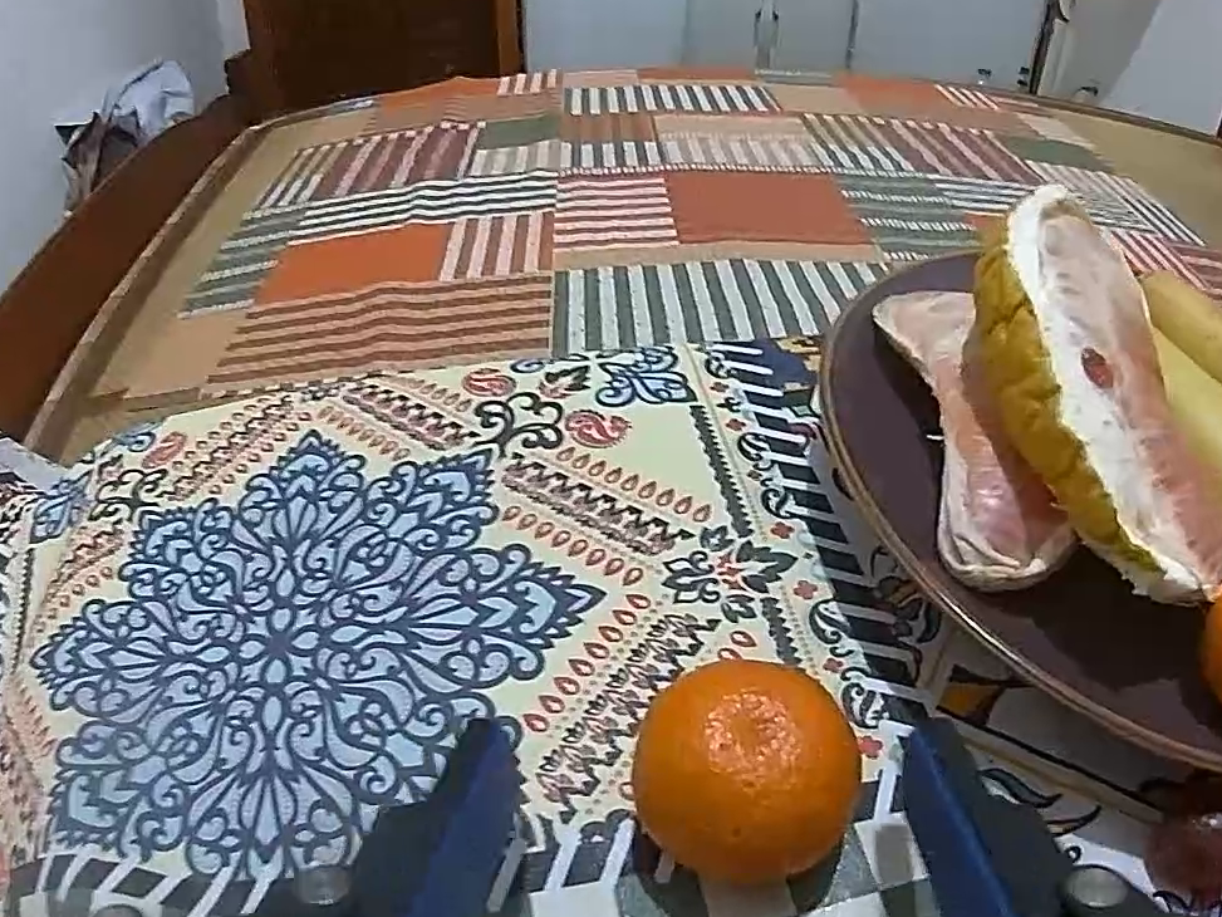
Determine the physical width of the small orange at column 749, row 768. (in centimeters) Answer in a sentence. My estimate is 3.4 cm.
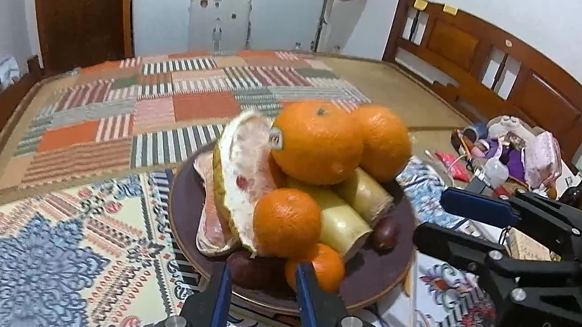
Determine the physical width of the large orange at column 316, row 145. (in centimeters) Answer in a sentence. My estimate is 5.9 cm.
